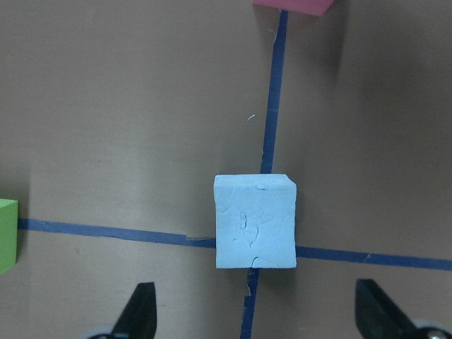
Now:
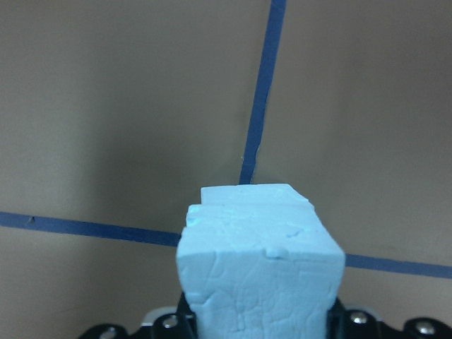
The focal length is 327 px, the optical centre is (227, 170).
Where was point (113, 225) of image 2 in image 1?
[425, 257]
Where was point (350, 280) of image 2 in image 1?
out of view
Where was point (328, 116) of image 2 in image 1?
out of view
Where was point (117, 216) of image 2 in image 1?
[428, 250]
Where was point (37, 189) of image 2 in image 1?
[372, 232]
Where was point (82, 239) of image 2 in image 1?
[401, 268]
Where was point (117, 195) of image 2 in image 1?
[430, 234]
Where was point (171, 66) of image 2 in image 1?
out of view
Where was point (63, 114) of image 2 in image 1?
[395, 176]
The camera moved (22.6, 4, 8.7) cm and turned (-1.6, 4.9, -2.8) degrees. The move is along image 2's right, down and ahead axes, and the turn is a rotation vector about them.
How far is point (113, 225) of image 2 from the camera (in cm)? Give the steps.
In image 1: (425, 257)
Lens distortion: small
Corrected for the turn = (425, 257) rotated by (1.6, -4.9, 2.8) degrees = (383, 252)
Shift in x = 383 - 113 = 270 px
Pixels from centre = 383 - 227 = 156 px
Depth = (focal length · move right - pixels from centre · move ahead) / shift = (327 · 22.6 - 156 · 8.7) / 270 = (7390.2 - 1357.2) / 270 = 6033 / 270 = 22.3 cm
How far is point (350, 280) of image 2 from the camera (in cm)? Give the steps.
In image 1: out of view, so can't triangulate
Depth ≈ 24.4 cm
